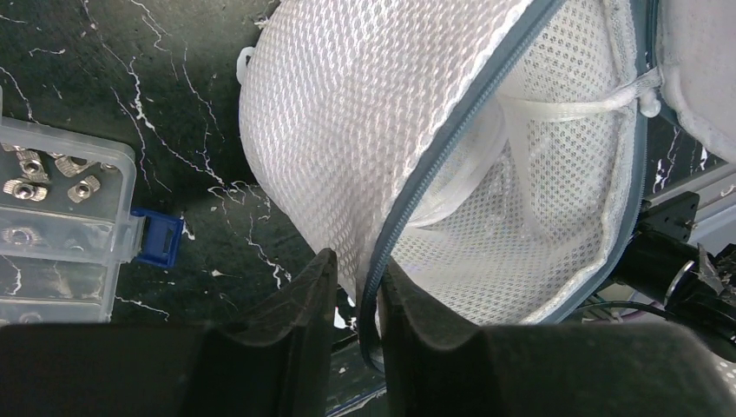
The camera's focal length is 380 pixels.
Query: is the camera less than 0.1 meters away from the point at x=267, y=113
Answer yes or no.
Result: no
Query: Compute the norm of the vector from the point at x=572, y=42 to the point at x=222, y=230. [meters] Round it. Digits only.
Result: 0.20
Query: Is distance camera to the point at x=362, y=199 smaller than 0.07 meters? Answer yes or no.
Result: no
Query: Report the depth value at the point at x=210, y=178. [meters] Round it. Digits only.
Result: 0.21
Query: What's the camera-distance offset of the point at x=222, y=230 beyond the point at x=572, y=42? [meters] Round it. Digits only.
Result: 0.07
